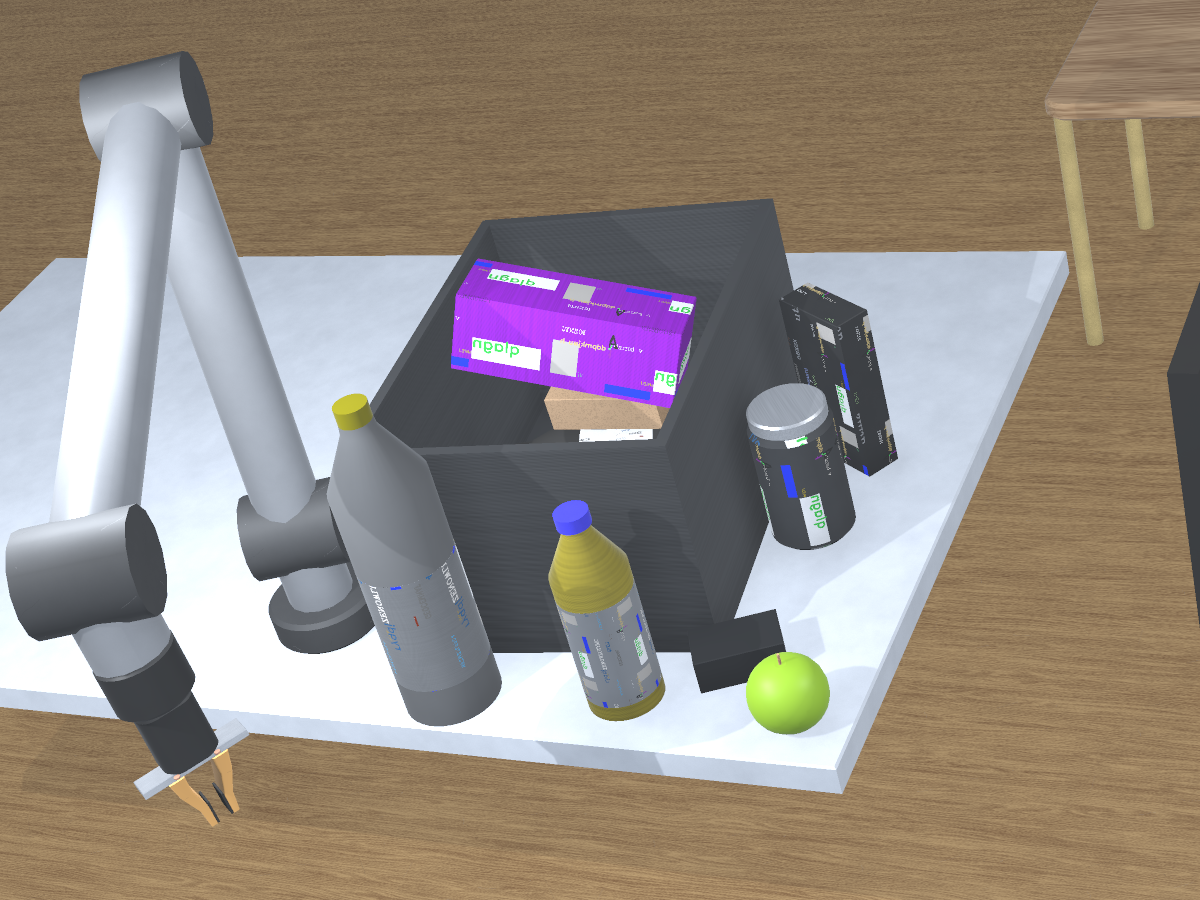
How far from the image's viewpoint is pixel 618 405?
210.2 centimetres

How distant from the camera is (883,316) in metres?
2.390

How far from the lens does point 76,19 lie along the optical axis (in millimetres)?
6501

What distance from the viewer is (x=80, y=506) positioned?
1.620m

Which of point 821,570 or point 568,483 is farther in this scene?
point 821,570

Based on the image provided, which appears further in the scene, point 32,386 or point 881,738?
point 881,738

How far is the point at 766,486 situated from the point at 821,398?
0.094m

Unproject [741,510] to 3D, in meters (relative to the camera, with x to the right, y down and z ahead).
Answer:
(0.126, 0.054, 2.066)

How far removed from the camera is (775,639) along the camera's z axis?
1.945m

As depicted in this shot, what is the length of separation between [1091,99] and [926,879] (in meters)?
1.339

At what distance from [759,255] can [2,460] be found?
951 mm

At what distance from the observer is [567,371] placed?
2054mm

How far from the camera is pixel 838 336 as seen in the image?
81.79 inches

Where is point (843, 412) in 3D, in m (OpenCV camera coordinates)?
(0.225, -0.035, 2.141)

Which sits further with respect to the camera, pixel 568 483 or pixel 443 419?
pixel 443 419

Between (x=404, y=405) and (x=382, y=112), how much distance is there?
3457mm

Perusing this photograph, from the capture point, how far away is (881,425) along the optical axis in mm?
2146

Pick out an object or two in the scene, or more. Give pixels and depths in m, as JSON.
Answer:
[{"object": "jar", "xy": [800, 466], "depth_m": 2.033}, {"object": "box", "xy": [841, 372], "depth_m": 2.106}]
